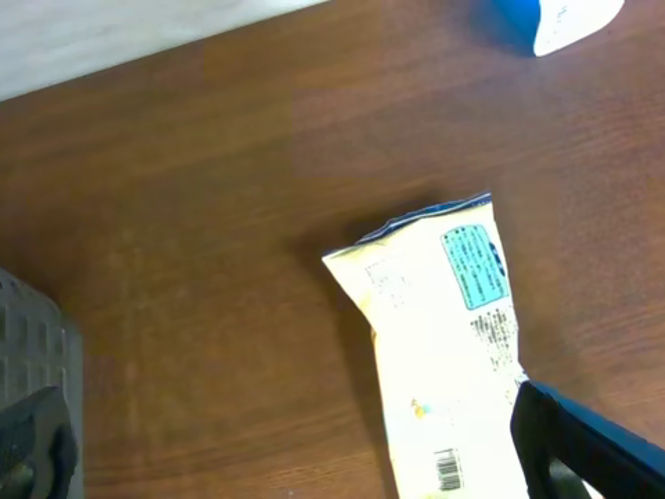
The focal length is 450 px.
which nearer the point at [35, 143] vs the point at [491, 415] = The point at [491, 415].
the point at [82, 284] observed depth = 389 millimeters.
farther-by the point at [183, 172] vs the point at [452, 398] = 104 millimeters.
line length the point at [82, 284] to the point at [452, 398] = 325 millimeters.
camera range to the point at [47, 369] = 298 millimeters.
